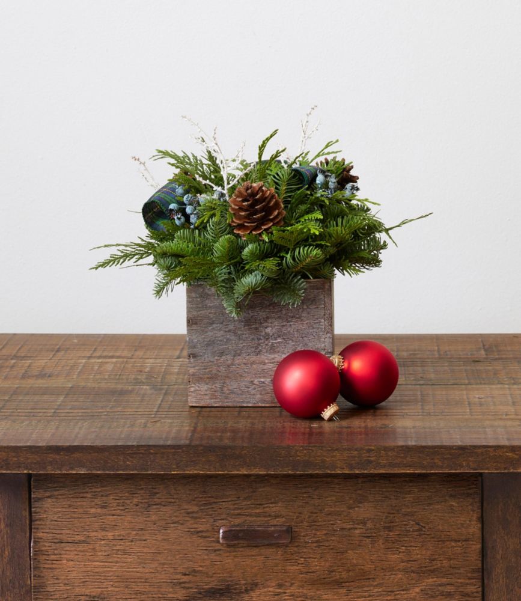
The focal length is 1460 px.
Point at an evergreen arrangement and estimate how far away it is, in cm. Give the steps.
Position in the image: (255, 222)
Edge pixels: (99, 246), (426, 215)
Apparent span = sqrt((426 - 99)**2 + (246 - 215)**2) = 328 px
Real span ~ 34.0 cm
Distance from the camera = focal length * real span / apparent span = 1460 * 34.0 / 328 = 151.3 cm
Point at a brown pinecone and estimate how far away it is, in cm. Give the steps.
Position in the image: (255, 209)
Edge pixels: (233, 214), (282, 203)
Apparent span = sqrt((282 - 233)**2 + (214 - 203)**2) = 50 px
Real span ~ 5.0 cm
Distance from the camera = focal length * real span / apparent span = 1460 * 5.0 / 50 = 146.0 cm
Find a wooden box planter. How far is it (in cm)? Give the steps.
Position in the image: (250, 343)
Edge pixels: (188, 372), (332, 305)
Apparent span = sqrt((332 - 188)**2 + (372 - 305)**2) = 159 px
Real span ~ 16.6 cm
Distance from the camera = focal length * real span / apparent span = 1460 * 16.6 / 159 = 152.4 cm
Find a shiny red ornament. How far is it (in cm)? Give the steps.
Position in the image: (307, 384)
Edge pixels: (285, 357), (336, 419)
Apparent span = sqrt((336 - 285)**2 + (419 - 357)**2) = 80 px
Real span ~ 8.2 cm
Distance from the camera = focal length * real span / apparent span = 1460 * 8.2 / 80 = 149.6 cm
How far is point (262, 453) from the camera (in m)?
1.422
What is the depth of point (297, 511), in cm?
146.9
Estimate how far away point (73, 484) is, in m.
1.479
